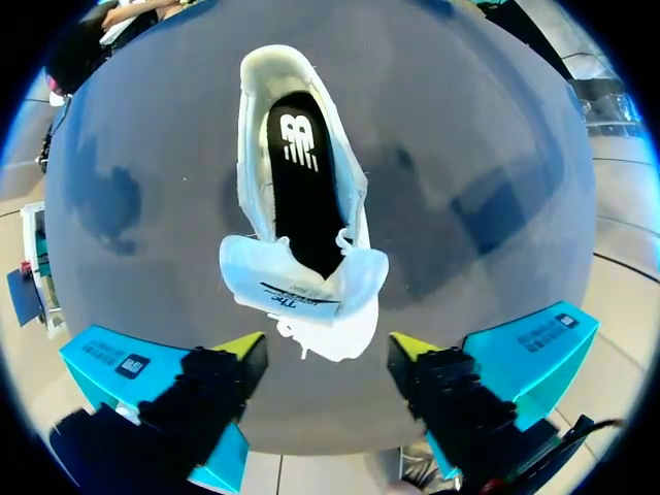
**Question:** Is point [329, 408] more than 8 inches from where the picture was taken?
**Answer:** Yes

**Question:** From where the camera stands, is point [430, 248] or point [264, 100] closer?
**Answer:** It's point [264, 100].

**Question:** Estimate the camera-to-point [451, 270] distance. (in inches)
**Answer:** About 9.7 inches.

